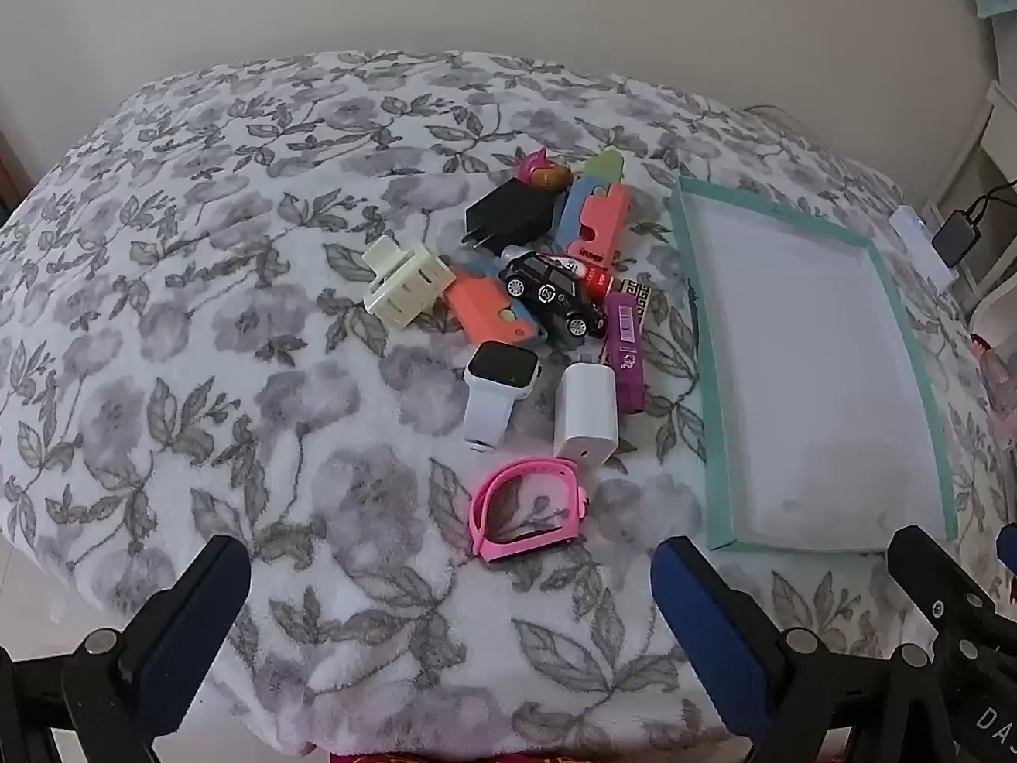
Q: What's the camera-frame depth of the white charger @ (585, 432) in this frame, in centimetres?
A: I'd say 22.2 centimetres.
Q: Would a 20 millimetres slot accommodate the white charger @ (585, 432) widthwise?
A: no
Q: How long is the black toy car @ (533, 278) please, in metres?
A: 0.070 metres or so.
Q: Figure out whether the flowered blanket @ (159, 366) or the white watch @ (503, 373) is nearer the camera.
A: The nearer one is the white watch.
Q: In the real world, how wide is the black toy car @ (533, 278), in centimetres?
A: 3.1 centimetres or so.
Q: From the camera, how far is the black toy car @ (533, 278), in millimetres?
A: Close to 274 millimetres.
